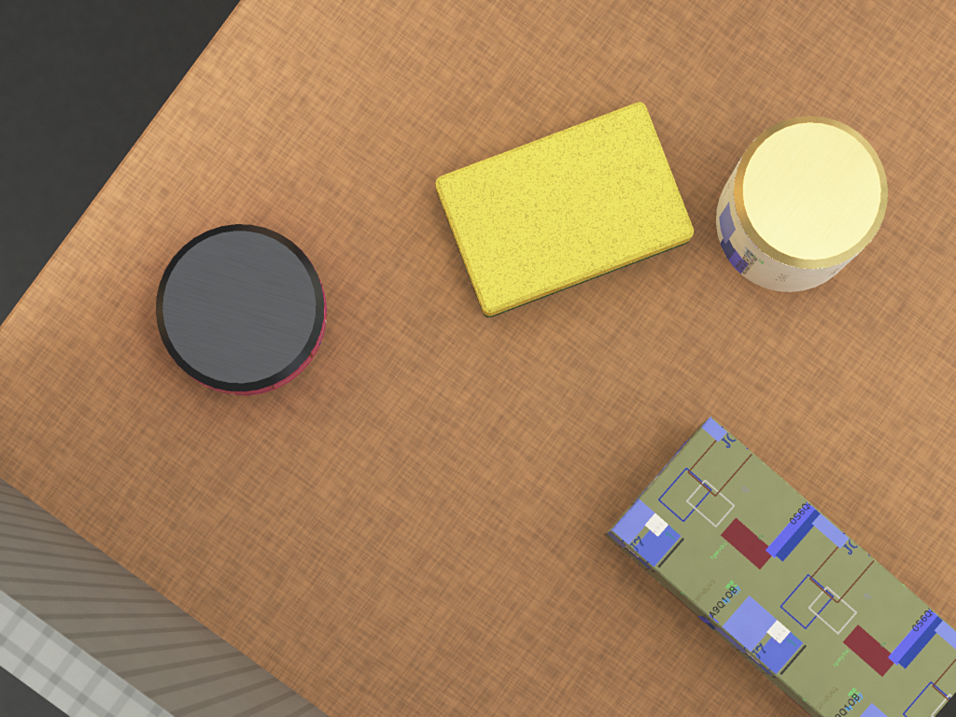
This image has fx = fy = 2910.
the can at 241,309 ↔ the sponge at 564,209 distance: 0.17 meters.
the can at 241,309 z distance from camera: 1.46 meters.
point 781,603 z-depth: 1.41 meters.
depth reading for the sponge at 564,209: 1.47 meters.
